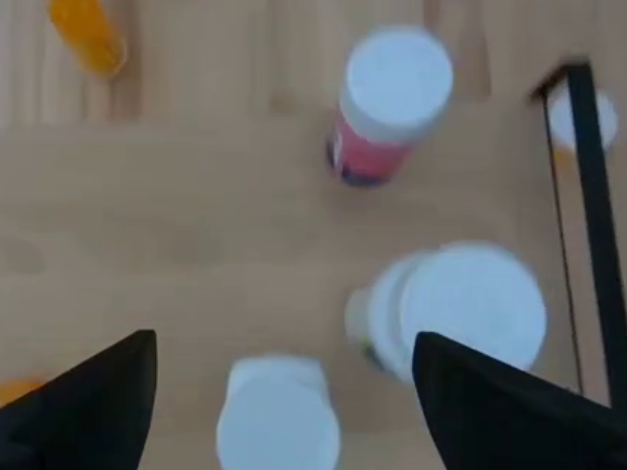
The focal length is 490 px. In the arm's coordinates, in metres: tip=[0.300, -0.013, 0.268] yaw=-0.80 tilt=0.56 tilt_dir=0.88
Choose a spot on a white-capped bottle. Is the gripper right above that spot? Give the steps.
White-capped bottle: pixel (278, 434)
Going straight down, the gripper lands at: (291, 364)
Error right in the picture ≈ -0.005 m
Error up in the picture ≈ -0.022 m
Picture right, in the arm's axes = (cos(yaw), sin(yaw)) = (cos(-0.80), sin(-0.80)) = (0.697, -0.717)
Picture up, in the arm's axes = (-sin(yaw), cos(yaw)) = (0.717, 0.697)
Move = error right × picture right + error up × picture up = -0.005 × (0.697, -0.717) + (-0.022) × (0.717, 0.697) = (-0.019, -0.012) m
Target = tip + move = (0.300, -0.013) + (-0.019, -0.012) = (0.281, -0.025) m
Distance to move = √((-0.019)² + (-0.012)²) = 0.022 m
Lined up (within 0.02 m)? 0.022 ≥ 0.02, so no
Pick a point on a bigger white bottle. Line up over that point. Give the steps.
Bigger white bottle: pixel (450, 307)
Going straight down, the gripper lands at: (291, 364)
Error right in the picture ≈ 0.048 m
Error up in the picture ≈ 0.016 m
Picture right, in the arm's axes = (cos(yaw), sin(yaw)) = (cos(-0.80), sin(-0.80)) = (0.697, -0.717)
Picture up, in the arm's axes = (-sin(yaw), cos(yaw)) = (0.717, 0.697)
Move = error right × picture right + error up × picture up = 0.048 × (0.697, -0.717) + 0.016 × (0.717, 0.697) = (0.045, -0.023) m
Target = tip + move = (0.300, -0.013) + (0.045, -0.023) = (0.345, -0.036) m
Distance to move = √(0.045² + (-0.023)²) = 0.051 m
Lined up to begin with (within 0.02 m)? 0.051 ≥ 0.02, so no
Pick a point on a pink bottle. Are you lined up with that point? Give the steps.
Pink bottle: pixel (390, 96)
Going straight down, the gripper lands at: (291, 364)
Error right in the picture ≈ 0.038 m
Error up in the picture ≈ 0.095 m
Picture right, in the arm's axes = (cos(yaw), sin(yaw)) = (cos(-0.80), sin(-0.80)) = (0.697, -0.717)
Picture up, in the arm's axes = (-sin(yaw), cos(yaw)) = (0.717, 0.697)
Move = error right × picture right + error up × picture up = 0.038 × (0.697, -0.717) + 0.095 × (0.717, 0.697) = (0.095, 0.039) m
Target = tip + move = (0.300, -0.013) + (0.095, 0.039) = (0.395, 0.026) m
Distance to move = √(0.095² + 0.039²) = 0.103 m
Lined up (within 0.02 m)? 0.103 ≥ 0.02, so no
